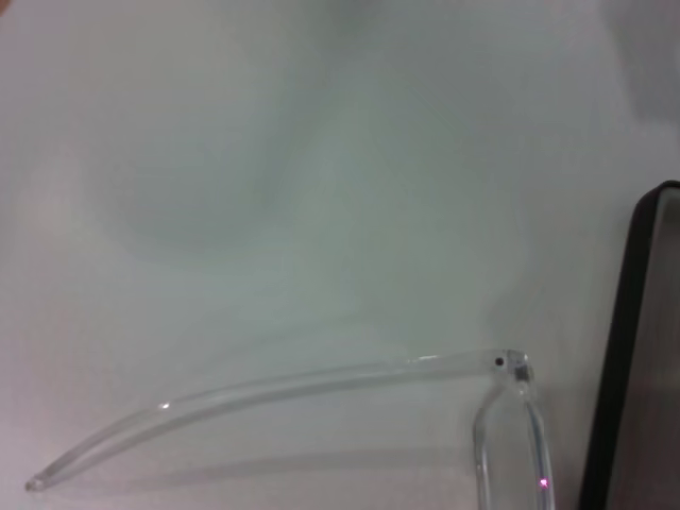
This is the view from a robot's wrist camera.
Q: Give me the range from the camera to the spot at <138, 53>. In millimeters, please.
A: 239 mm
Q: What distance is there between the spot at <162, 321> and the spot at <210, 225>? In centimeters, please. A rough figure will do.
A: 4 cm
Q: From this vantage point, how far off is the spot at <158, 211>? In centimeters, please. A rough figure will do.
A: 23 cm
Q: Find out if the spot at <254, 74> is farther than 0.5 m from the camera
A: no
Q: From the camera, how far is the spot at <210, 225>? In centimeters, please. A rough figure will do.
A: 23 cm
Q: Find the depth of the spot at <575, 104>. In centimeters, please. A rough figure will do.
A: 26 cm
